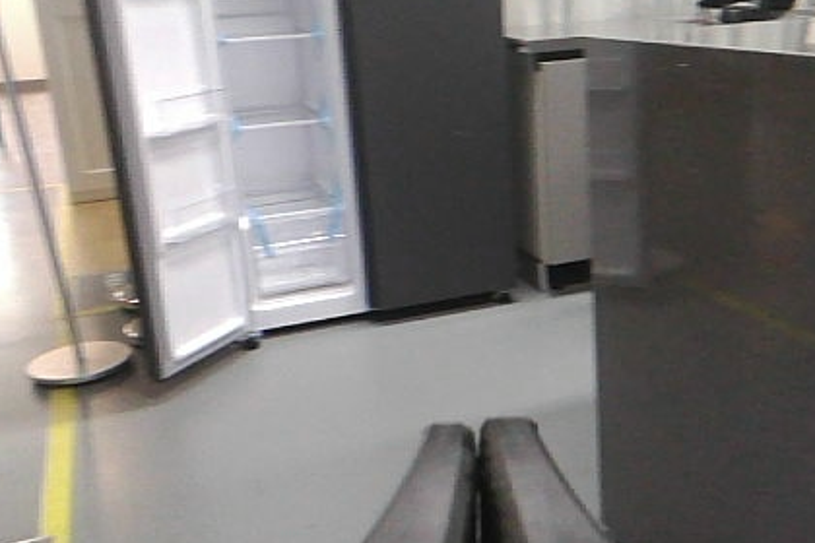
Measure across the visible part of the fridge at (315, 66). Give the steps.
Actual span: about 111.5 cm
Edges: (107, 101), (501, 35)
Span in pixels = sqrt((501 - 107)^2 + (101 - 35)^2) = 399 px
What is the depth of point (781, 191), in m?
1.144
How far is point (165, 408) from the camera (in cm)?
240.5
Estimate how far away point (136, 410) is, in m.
2.404
